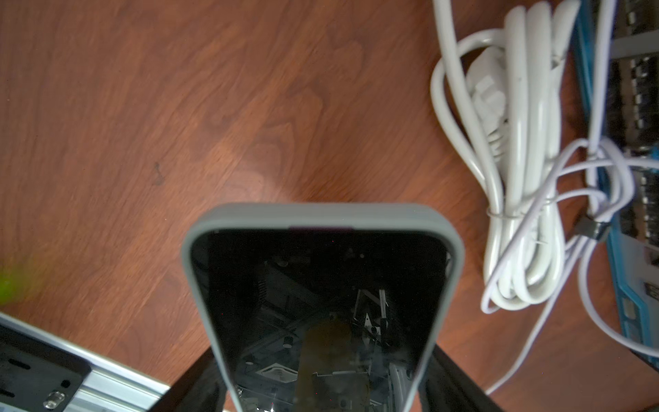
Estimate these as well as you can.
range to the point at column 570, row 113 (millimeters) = 148
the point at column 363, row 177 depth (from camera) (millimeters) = 156
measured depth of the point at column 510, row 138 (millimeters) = 116
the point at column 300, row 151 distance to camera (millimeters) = 147
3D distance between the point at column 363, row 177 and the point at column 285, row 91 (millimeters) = 69
